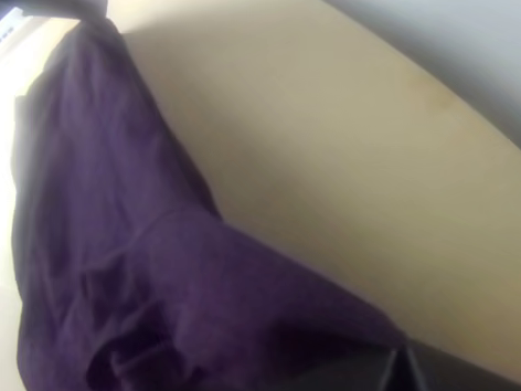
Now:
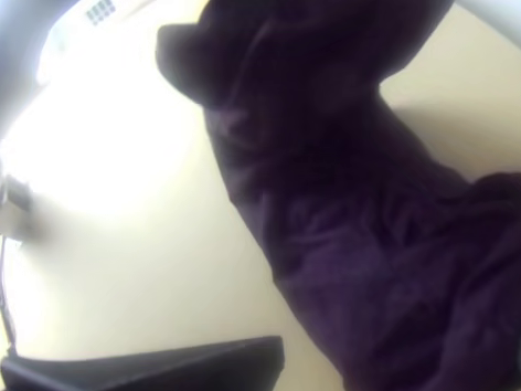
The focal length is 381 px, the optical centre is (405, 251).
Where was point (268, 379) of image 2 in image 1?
on the gripper
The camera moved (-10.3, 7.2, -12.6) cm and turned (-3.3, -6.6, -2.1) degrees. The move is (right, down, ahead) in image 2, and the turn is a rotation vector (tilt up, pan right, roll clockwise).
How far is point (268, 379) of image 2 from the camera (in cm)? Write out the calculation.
Same point in image 1: it moves with the camera, so can't triangulate
Estimated depth ≈ 9.6 cm
